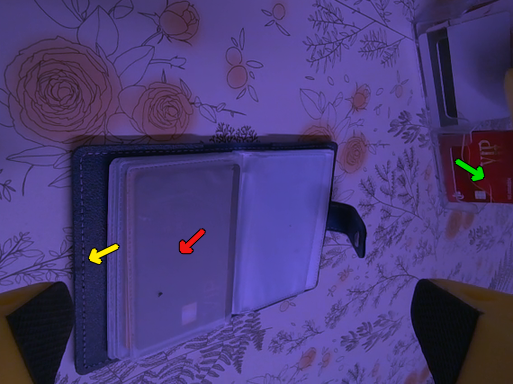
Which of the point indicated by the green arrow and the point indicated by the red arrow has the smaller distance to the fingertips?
the point indicated by the red arrow
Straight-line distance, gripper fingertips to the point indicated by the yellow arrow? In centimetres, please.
8.0 centimeters
